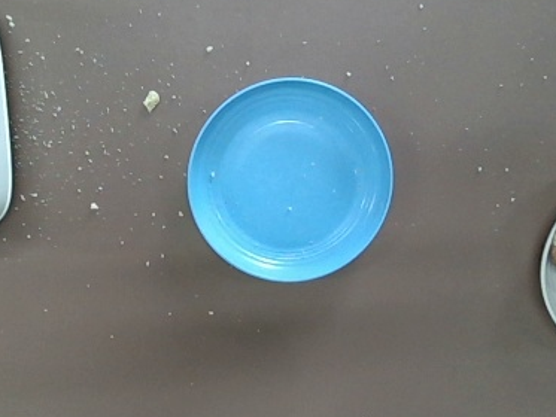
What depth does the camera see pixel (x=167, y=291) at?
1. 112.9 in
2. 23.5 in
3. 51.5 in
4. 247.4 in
2
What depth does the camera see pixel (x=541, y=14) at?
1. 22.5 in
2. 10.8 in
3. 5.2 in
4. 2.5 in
1
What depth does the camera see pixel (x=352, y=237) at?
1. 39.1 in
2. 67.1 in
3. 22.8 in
3
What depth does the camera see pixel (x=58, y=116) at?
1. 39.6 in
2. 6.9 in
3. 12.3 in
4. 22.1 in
4
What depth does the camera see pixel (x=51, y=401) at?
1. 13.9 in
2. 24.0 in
2
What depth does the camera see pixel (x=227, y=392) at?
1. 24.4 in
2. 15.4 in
1
